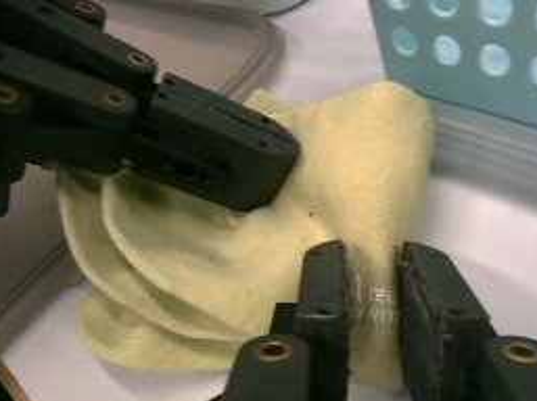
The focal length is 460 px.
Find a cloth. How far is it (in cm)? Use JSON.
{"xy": [191, 264], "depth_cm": 10.3}
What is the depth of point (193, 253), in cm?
10.7
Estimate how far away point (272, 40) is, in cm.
19.5
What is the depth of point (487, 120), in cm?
14.3
